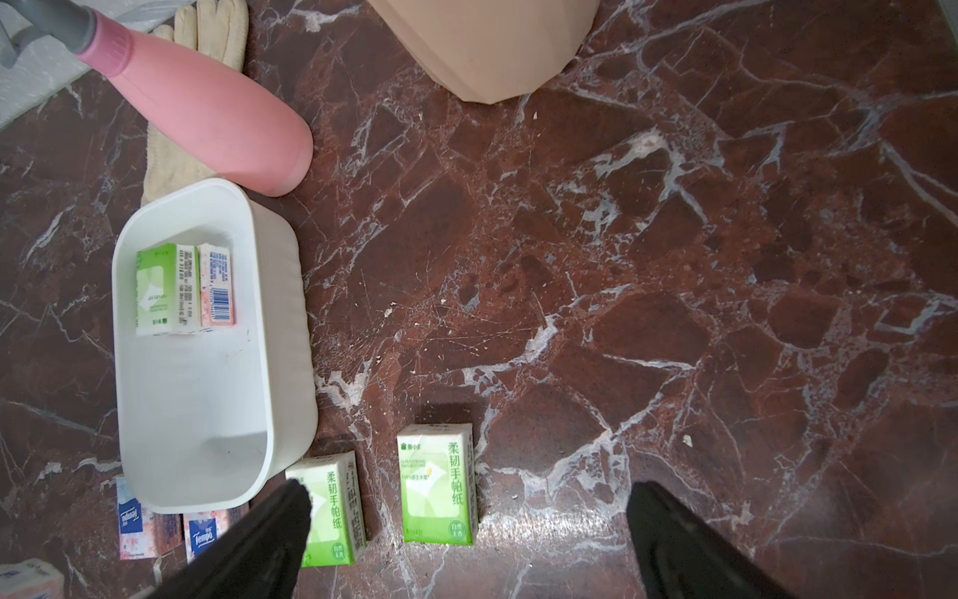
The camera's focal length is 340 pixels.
- If a crop mistakenly cut the pink spray bottle near <211, 109> out of the photo, which half was kept, left or right?
- Right.
- Would swinging the camera left bring the barcode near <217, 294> closer to the middle of the image?
- Yes.
- Facing the lens head-on, would the barcode be off to your left or right?
- Right.
- If the picture were flipped upside down, would the barcode be below the green packet near <437, 477>?
- Yes.
- If the green packet near <437, 477> were moved to the other side of the pink spray bottle near <211, 109>, which way would it travel in the picture, right or left?
- Left.
